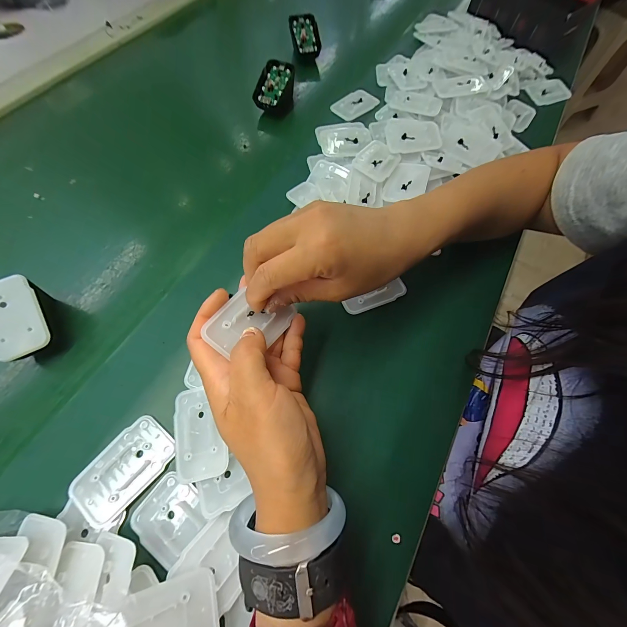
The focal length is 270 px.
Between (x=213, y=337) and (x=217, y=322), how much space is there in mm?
11

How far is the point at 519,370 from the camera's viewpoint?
0.626 feet

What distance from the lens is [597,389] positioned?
0.159 m

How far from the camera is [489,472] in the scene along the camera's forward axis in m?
0.173

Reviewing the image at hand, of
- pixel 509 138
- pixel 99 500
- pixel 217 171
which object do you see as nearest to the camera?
pixel 99 500

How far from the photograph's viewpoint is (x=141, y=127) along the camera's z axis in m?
0.734

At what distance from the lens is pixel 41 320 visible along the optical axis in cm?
23.8

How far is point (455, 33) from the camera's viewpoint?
1.473ft

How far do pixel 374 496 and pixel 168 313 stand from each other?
0.779 ft

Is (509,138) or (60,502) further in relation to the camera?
(509,138)

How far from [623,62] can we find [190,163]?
2396mm

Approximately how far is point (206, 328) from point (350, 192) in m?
0.223

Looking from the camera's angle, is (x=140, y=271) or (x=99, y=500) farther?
(x=140, y=271)

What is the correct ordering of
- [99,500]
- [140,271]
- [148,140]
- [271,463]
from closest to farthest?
[271,463] → [99,500] → [140,271] → [148,140]

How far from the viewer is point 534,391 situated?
180 millimetres

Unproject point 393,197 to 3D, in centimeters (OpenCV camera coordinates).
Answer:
(9.1, -13.2, 30.9)

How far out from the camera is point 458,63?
395mm

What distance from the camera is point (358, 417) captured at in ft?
0.769

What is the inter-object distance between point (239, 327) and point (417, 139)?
325 millimetres

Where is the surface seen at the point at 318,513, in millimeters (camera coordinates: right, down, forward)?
(3, 109, 149)

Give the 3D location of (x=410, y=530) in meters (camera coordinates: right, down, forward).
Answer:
(0.073, 0.163, 0.206)

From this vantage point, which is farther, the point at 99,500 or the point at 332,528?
the point at 99,500

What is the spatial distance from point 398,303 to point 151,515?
0.876 ft
